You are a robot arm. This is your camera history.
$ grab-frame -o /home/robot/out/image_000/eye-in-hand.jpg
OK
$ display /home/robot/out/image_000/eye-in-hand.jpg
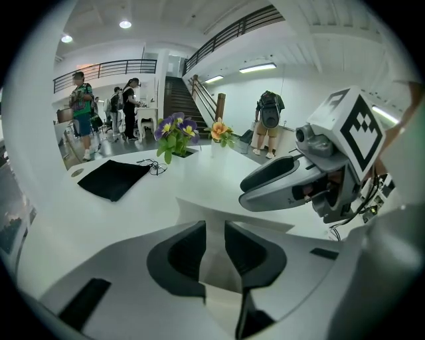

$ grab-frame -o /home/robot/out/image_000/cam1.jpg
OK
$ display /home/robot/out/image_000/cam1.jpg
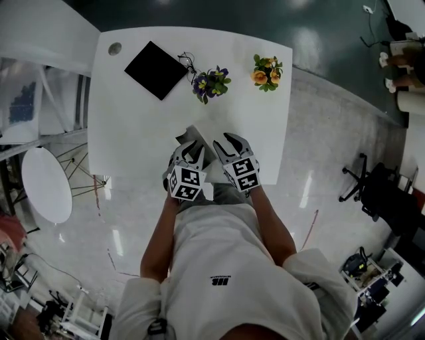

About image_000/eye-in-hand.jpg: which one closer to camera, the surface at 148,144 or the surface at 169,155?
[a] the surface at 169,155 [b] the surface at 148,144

a

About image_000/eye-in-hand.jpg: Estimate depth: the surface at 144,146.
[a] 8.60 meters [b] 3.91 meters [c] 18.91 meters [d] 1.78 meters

d

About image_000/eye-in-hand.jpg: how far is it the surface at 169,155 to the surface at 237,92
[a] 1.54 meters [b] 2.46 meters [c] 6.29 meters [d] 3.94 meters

d

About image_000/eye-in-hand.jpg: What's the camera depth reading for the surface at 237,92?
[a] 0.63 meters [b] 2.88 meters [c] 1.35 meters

b

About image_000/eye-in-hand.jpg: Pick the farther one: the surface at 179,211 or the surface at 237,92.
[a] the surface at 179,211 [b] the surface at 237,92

b

